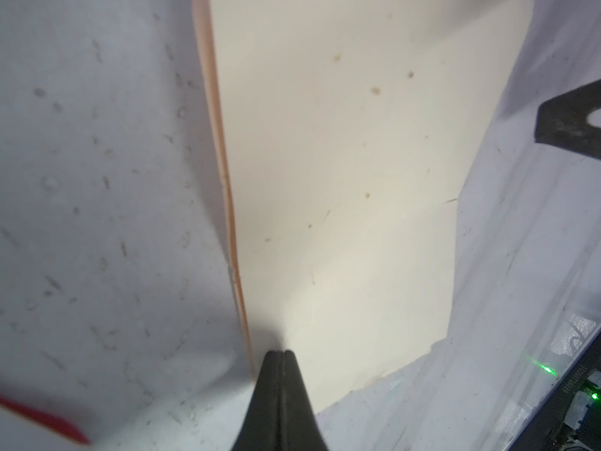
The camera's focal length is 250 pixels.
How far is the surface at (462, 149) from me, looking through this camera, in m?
0.115 m

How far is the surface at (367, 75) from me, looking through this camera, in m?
0.077 m

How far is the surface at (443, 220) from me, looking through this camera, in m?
0.122 m

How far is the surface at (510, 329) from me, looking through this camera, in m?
0.187 m

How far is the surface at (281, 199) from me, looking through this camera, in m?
0.080 m

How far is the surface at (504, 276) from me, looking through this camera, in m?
0.165 m

